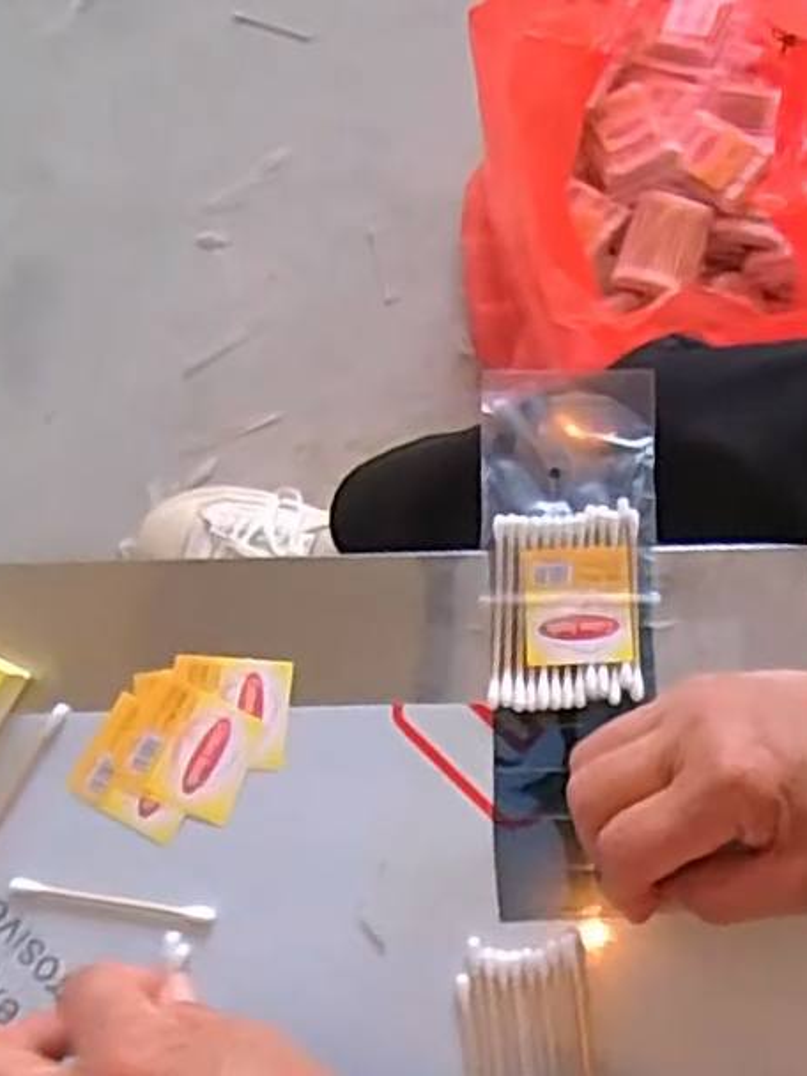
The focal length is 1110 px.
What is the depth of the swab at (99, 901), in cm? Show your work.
Endpoints: (7, 884), (217, 917)
True span: about 7.5 cm
Span in the image = sqrt((217 - 7)^2 + (917 - 884)^2) = 213 px
Distance = focal length * true span / span in the image = 1110 * 7.5 / 213 = 39.1 cm
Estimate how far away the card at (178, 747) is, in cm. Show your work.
Endpoints: (116, 704), (250, 768)
True span: about 5.4 cm
Span in the image = sqrt((250 - 116)^2 + (768 - 704)^2) = 148 px
Distance = focal length * true span / span in the image = 1110 * 5.4 / 148 = 40.5 cm
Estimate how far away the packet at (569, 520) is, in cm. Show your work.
Endpoints: (567, 373), (564, 712)
True span: about 12.9 cm
Span in the image = sqrt((567 - 564)^2 + (712 - 373)^2) = 339 px
Distance = focal length * true span / span in the image = 1110 * 12.9 / 339 = 42.2 cm
